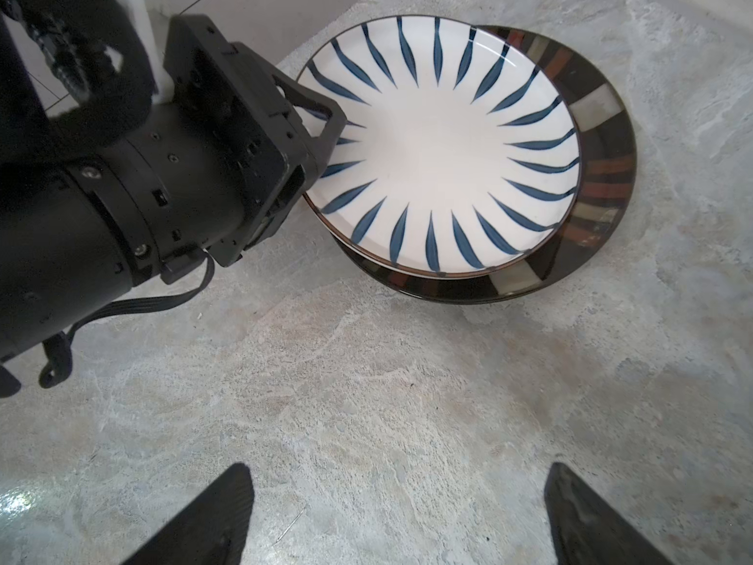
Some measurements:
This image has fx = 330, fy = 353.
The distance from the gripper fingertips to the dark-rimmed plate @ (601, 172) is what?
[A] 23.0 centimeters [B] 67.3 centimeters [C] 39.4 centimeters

[A]

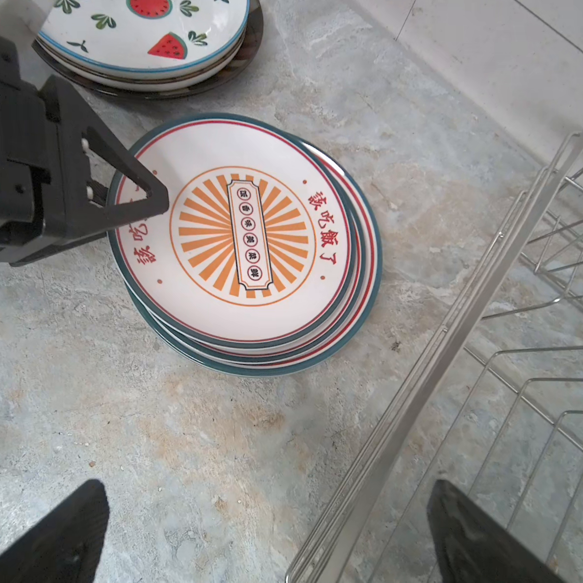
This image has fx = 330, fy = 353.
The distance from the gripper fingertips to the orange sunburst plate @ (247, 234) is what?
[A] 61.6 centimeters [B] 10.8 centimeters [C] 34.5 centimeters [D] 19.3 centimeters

[D]

